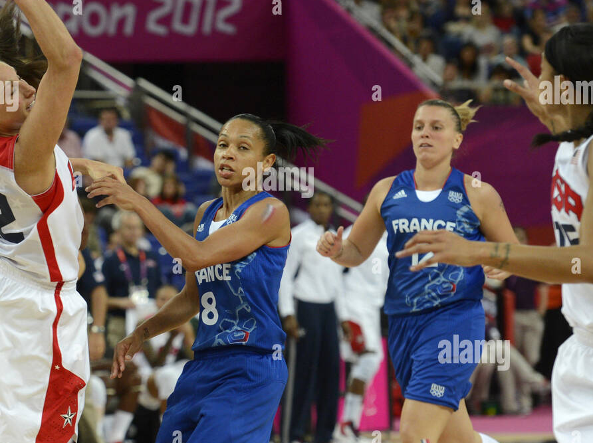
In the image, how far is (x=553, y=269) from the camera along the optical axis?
123 inches

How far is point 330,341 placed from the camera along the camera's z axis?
9.54 m

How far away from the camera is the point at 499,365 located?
36.3 feet

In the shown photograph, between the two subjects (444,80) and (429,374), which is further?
(444,80)

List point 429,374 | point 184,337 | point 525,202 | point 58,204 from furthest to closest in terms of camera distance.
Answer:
point 525,202
point 184,337
point 429,374
point 58,204

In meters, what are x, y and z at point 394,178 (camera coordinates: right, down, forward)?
(0.53, -0.23, 5.63)

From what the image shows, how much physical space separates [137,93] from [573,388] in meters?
9.30

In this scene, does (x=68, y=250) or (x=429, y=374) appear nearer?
(x=68, y=250)

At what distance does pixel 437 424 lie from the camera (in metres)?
5.07

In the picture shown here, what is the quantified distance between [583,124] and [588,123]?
4cm

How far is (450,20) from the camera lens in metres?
14.5

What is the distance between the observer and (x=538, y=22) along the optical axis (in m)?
14.2

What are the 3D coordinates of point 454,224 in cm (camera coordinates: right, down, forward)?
(81, 1, 534)

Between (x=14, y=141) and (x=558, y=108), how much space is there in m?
1.93

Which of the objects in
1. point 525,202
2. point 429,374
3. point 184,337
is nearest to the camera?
point 429,374

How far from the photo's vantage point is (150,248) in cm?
964

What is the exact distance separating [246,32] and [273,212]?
33.2 ft

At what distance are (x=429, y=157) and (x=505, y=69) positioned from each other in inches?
315

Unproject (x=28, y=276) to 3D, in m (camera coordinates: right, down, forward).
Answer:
(-0.99, 0.20, 3.81)

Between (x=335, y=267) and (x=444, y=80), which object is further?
(x=444, y=80)

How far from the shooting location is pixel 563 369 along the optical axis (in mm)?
3488

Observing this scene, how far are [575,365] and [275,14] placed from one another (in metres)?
11.0

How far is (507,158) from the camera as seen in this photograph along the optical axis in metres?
12.2
